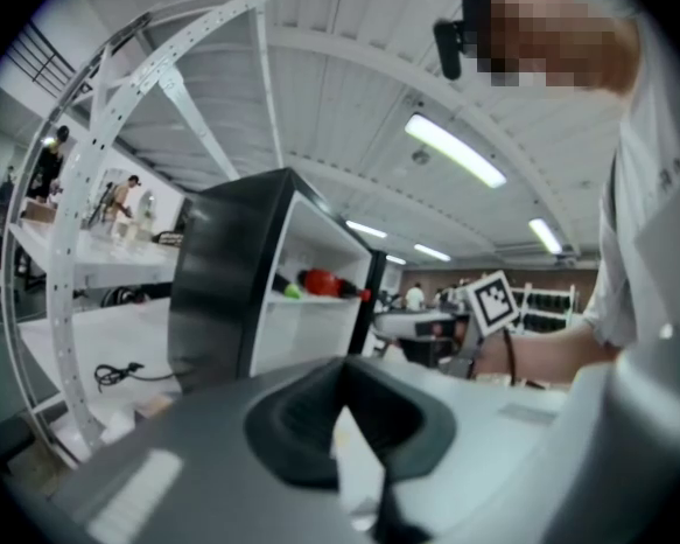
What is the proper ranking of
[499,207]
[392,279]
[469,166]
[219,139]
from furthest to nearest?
1. [392,279]
2. [499,207]
3. [469,166]
4. [219,139]

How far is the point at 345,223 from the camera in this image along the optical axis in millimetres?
363

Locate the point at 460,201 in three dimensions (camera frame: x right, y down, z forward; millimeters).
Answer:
(2039, -1200, 2514)

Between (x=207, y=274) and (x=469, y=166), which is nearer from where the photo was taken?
(x=207, y=274)

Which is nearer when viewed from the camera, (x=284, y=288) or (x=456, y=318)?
(x=456, y=318)

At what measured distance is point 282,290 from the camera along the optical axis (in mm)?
330

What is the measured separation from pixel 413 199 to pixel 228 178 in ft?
10.308

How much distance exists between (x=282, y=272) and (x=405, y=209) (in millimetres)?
3402

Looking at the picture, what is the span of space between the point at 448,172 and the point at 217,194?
2.710m

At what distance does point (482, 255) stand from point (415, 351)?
5357mm

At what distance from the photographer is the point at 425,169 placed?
6.951 ft

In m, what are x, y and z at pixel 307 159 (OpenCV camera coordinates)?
(-0.554, -1.896, 2.629)

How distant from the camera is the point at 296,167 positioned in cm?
266.2

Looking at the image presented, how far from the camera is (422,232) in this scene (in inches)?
161.09

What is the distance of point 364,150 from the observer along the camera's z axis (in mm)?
2113

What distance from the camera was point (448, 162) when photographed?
5.982 ft

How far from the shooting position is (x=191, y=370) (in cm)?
25.6

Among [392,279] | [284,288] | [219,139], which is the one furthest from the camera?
[392,279]

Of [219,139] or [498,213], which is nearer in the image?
[219,139]

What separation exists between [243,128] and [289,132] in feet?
5.427

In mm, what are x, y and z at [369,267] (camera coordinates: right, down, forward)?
(94, -13, 562)

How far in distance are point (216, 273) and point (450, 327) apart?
0.344m

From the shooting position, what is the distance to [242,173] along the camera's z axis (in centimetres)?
142.8
